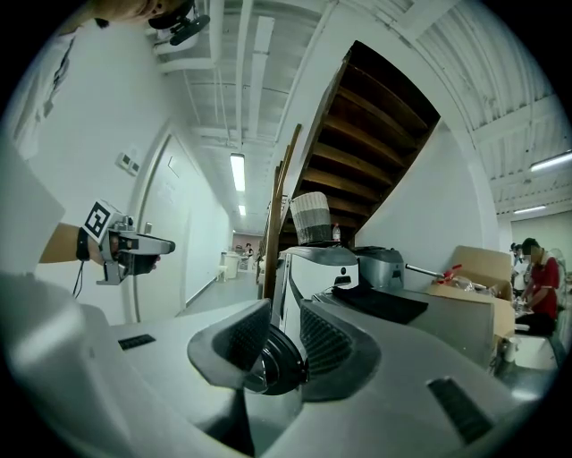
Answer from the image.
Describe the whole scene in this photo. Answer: A wide fisheye view shows a white-walled indoor space with a corridor, a door on the left and the underside of a dark wooden staircase. Grey gripper jaws fill the foreground, with equipment and an open cardboard box beyond them. An arm wearing a device with a square black-and-white marker reaches in from the left, and a person is at the far right.
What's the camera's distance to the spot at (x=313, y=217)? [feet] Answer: 3.7
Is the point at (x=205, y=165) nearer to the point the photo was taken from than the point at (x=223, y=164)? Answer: yes
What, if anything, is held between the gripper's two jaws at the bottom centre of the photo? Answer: Nothing that can be seen.
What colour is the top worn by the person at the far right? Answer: The person's top is red.
